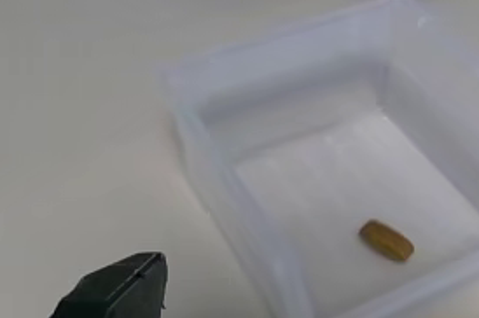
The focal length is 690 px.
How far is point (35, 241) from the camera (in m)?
0.228
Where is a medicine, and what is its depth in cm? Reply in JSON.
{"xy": [383, 238], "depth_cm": 22.2}
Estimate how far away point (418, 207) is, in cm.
24.0
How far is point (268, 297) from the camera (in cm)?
21.6
